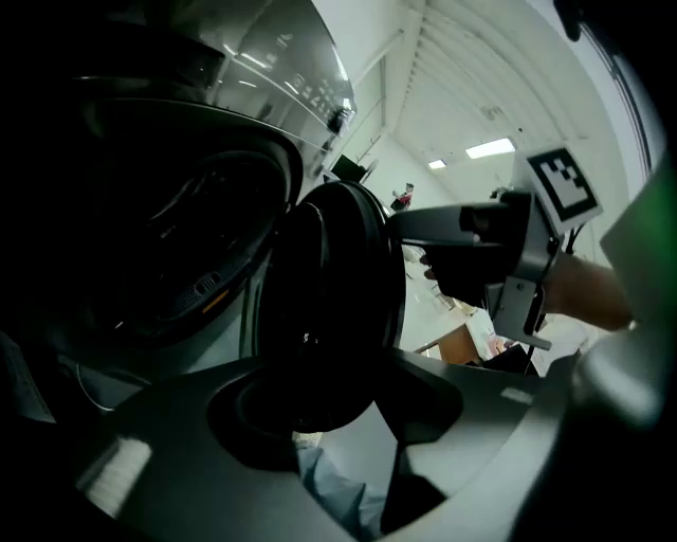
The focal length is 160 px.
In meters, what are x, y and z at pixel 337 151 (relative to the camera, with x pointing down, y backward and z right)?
(-2.303, -2.666, 0.010)

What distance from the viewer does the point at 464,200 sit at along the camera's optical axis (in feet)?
13.686

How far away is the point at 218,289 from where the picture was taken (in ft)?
1.214

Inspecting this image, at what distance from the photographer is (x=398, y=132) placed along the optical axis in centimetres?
368.0

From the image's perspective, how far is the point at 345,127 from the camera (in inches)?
10.71

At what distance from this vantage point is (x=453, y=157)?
277.9 cm

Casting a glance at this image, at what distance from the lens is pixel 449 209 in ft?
0.346

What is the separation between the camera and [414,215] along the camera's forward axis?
127mm

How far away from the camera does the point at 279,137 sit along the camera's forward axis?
0.561 feet

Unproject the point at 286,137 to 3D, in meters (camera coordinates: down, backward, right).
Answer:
(-0.189, -0.181, -0.072)

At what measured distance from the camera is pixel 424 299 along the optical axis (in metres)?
3.202
